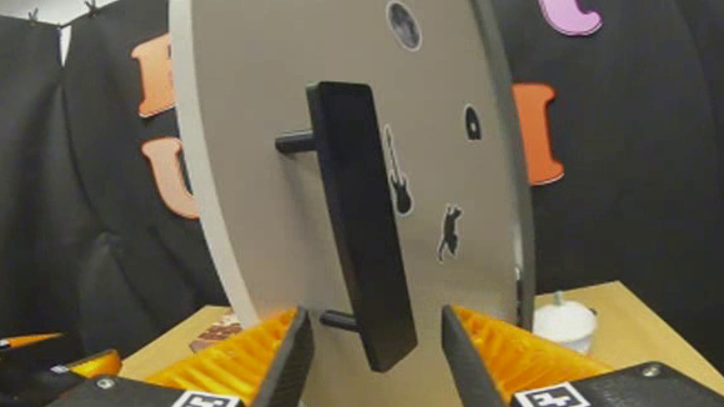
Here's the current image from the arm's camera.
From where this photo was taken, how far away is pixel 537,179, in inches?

38.9 inches.

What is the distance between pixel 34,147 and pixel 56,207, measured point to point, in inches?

8.8 inches.

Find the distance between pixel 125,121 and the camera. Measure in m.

1.081 meters.

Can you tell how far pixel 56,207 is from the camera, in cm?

97.4 centimeters.

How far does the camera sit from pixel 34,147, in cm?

88.8 centimeters.

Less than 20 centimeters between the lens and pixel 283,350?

Yes.

